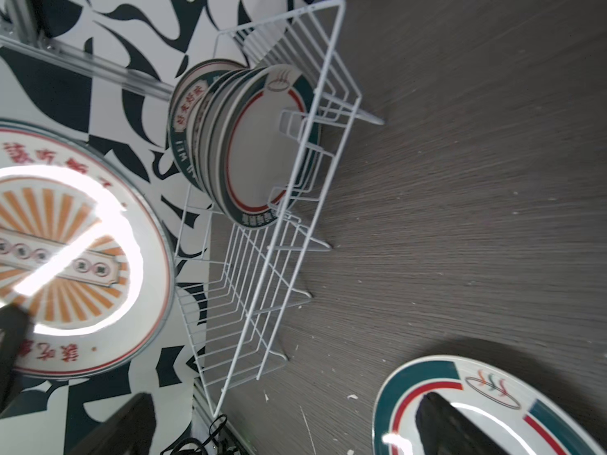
[request] distance from fingertips to the white plate @ (14, 192), in millimetres? No need to be exact. Number only.
[reply] 223
